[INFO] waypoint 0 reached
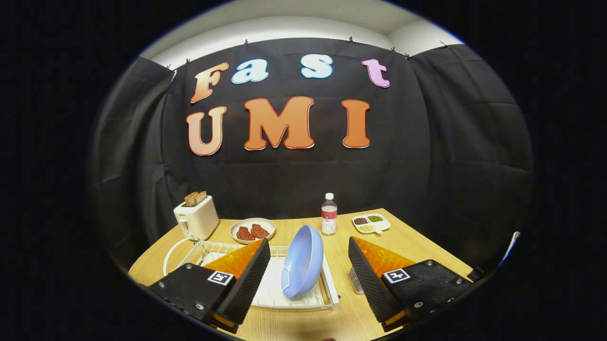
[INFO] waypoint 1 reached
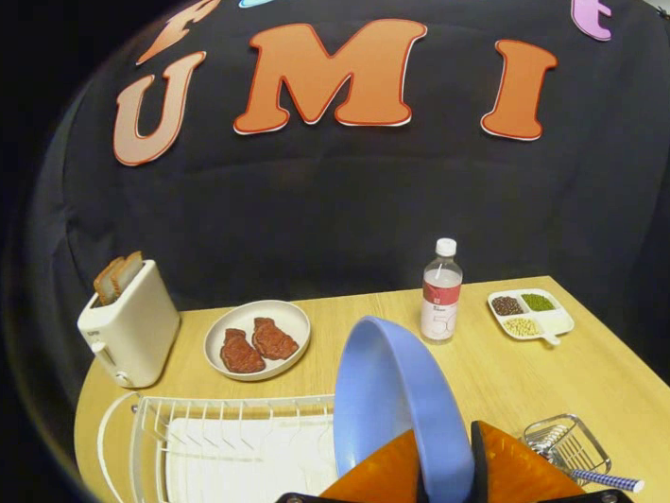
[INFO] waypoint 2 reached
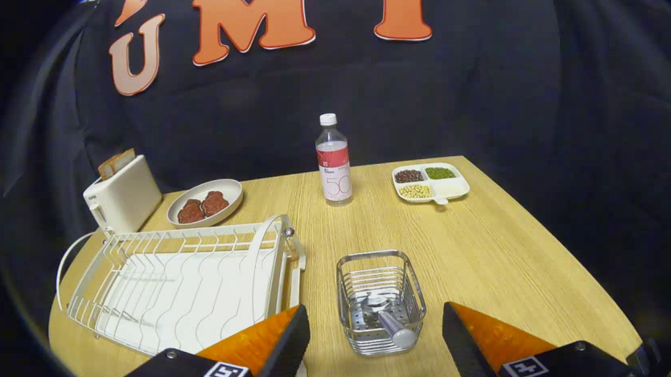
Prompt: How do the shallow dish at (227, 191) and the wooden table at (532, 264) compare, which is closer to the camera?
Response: The wooden table

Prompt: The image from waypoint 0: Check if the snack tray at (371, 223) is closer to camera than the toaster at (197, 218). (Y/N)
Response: N

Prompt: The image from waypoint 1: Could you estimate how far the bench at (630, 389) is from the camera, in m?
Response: 0.260 m

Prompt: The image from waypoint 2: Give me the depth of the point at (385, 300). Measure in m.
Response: 0.264 m

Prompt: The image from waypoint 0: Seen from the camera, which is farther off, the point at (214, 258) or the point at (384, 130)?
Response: The point at (384, 130)

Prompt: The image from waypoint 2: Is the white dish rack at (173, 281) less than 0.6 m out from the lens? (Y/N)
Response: Y

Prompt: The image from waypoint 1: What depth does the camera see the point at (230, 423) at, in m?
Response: 0.341 m

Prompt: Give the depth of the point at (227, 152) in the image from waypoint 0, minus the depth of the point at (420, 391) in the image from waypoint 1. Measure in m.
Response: 0.596 m

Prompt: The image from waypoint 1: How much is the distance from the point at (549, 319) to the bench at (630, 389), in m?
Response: 0.220 m

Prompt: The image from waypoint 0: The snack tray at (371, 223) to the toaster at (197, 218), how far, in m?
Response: 0.684 m

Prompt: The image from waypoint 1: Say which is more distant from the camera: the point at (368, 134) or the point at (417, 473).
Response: The point at (368, 134)

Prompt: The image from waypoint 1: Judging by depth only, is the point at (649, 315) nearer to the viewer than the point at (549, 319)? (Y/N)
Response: N

